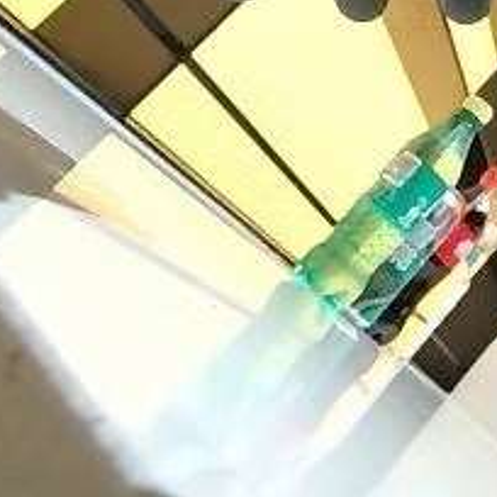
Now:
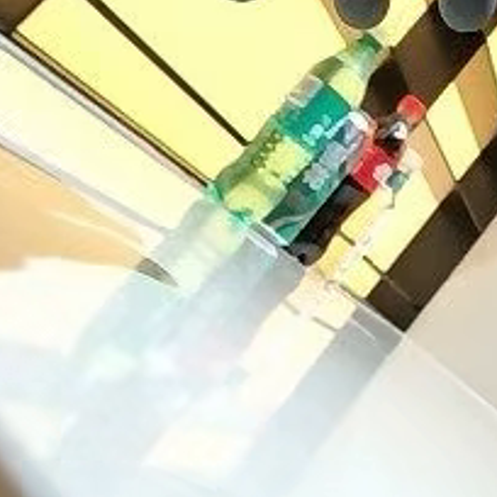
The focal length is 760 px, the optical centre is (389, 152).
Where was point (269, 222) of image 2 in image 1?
[355, 306]
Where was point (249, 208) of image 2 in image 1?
[338, 292]
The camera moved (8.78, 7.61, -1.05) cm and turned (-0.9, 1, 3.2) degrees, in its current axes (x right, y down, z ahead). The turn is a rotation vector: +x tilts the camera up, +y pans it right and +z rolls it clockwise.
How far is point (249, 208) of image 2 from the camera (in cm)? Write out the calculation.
Match in image 1: (338, 292)
Lens distortion: small
Without the rotation = (338, 292) rotated by (0.9, -1, -3.2) degrees = (332, 283)
Shift in x = 332 - 249 = 83 px
Pixels from centre = 332 - 389 = -57 px
Depth = (focal length * move right - pixels from centre * move ahead) / shift = (760 * 8.78 - (-57) * (-1.05)) / 83 = (6672.8 - 59.85) / 83 = 6612.95 / 83 = 79.7 cm
